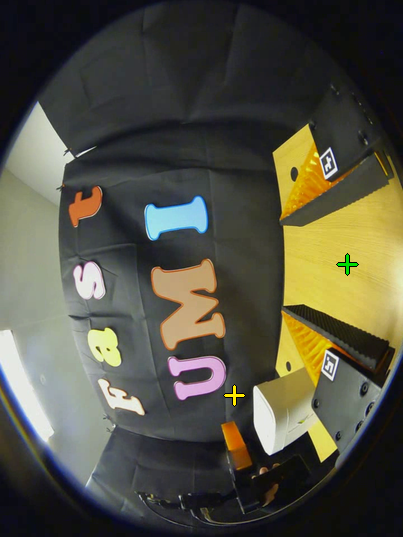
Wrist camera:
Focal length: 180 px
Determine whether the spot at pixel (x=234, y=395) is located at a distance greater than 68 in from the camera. no
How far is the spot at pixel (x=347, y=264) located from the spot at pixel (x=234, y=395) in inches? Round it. Around 36 in.
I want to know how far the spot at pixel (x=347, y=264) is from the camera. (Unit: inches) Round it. It's about 13 in away.
